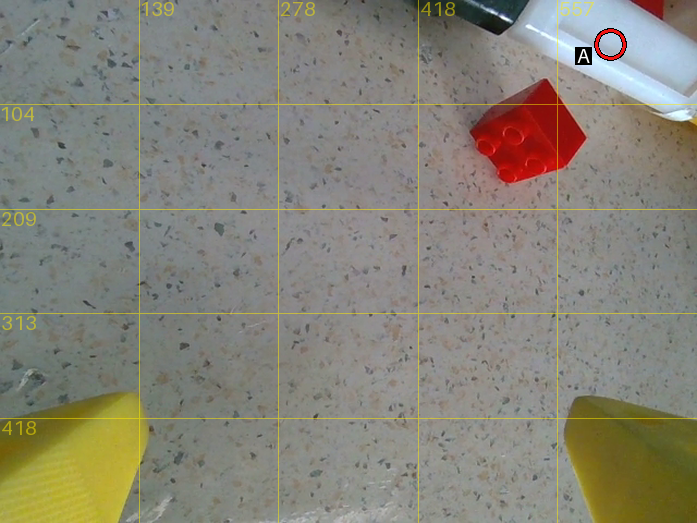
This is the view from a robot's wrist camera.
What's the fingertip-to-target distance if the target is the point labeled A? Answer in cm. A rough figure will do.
~19 cm

